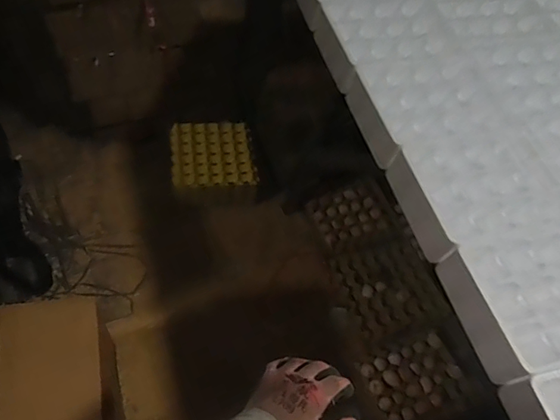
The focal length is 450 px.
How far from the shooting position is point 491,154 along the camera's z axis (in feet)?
2.707

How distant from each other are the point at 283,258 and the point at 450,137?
0.817m

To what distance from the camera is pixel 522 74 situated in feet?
3.155

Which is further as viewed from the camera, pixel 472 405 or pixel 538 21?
pixel 472 405

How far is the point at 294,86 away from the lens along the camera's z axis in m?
1.609

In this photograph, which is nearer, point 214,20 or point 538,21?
point 538,21

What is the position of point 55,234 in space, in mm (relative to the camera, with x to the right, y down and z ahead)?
(-762, 82, 1411)

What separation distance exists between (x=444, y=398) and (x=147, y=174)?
120.1 cm

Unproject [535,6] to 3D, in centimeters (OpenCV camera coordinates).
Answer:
(55.8, -45.2, 110.8)

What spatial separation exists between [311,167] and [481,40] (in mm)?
751

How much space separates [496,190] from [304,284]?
32.12 inches

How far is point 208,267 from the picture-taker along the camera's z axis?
1440 millimetres

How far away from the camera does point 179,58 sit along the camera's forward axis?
5.328 ft

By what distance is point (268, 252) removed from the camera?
1.530m

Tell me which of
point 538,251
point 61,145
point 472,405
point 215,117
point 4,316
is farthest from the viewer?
point 215,117

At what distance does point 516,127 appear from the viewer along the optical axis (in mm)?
851

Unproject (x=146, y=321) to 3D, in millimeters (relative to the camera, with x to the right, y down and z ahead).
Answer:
(-410, 342, 1308)

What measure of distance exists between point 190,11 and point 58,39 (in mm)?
387

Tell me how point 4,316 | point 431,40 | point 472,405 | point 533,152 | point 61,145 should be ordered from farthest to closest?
point 61,145, point 472,405, point 431,40, point 533,152, point 4,316

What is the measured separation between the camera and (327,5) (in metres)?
0.942

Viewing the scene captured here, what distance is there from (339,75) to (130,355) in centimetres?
95.1

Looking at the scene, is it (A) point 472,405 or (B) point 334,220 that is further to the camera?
(B) point 334,220

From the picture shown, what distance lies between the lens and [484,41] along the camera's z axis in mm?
990
